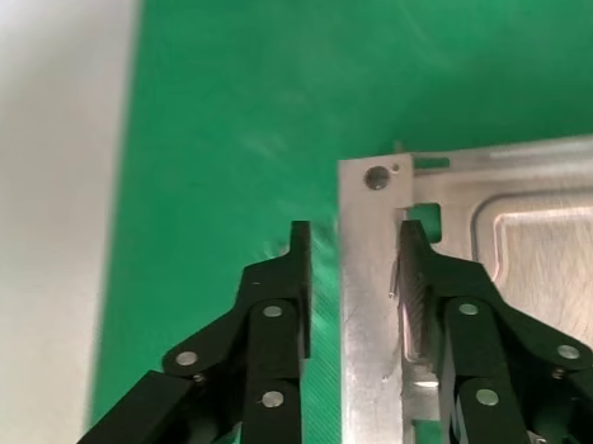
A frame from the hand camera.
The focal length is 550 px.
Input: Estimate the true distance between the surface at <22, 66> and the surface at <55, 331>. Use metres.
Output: 0.176
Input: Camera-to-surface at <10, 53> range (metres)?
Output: 0.365
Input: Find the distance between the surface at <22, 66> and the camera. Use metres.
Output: 0.358
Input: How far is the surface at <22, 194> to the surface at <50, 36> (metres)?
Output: 0.106
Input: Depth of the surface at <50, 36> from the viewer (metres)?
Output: 0.356
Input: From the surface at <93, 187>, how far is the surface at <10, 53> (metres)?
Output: 0.130
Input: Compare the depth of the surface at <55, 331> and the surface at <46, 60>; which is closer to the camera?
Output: surface at <55, 331>
